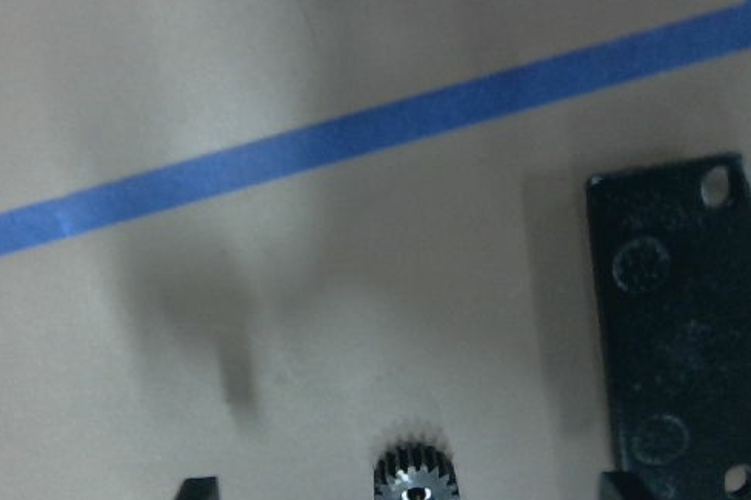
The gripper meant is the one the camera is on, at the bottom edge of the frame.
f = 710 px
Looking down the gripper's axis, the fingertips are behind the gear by 0.8 in.
